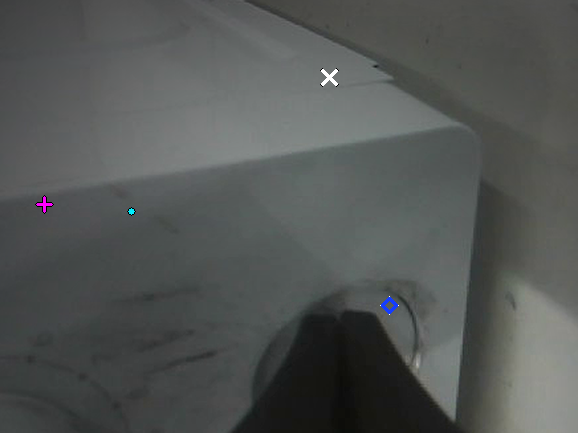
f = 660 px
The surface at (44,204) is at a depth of nine centimetres.
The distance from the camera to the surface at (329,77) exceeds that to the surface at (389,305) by two centimetres.
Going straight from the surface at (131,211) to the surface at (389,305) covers five centimetres.
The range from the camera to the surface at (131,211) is ten centimetres.
